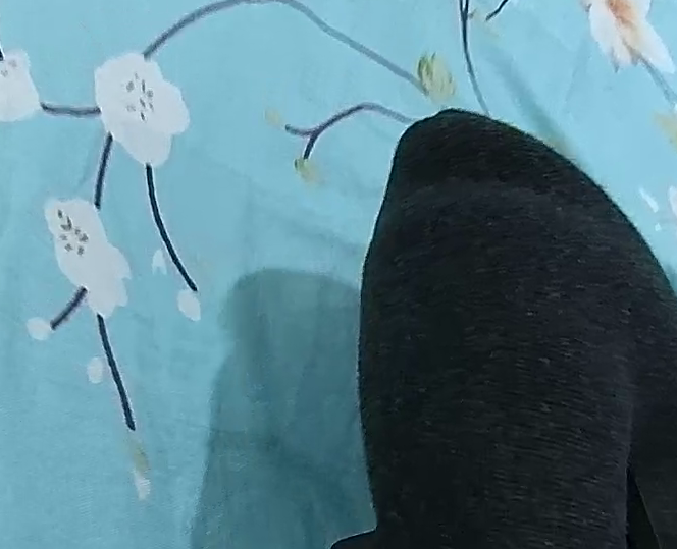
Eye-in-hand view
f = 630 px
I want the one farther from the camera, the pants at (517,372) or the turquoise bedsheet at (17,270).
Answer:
the turquoise bedsheet
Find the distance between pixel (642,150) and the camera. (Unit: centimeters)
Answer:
around 29.5 cm
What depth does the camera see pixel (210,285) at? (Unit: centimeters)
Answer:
around 14.2 cm
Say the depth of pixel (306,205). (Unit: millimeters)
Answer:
around 165 mm
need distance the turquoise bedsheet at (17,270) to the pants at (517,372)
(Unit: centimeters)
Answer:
around 10.0 cm
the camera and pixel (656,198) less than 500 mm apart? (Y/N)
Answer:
Y
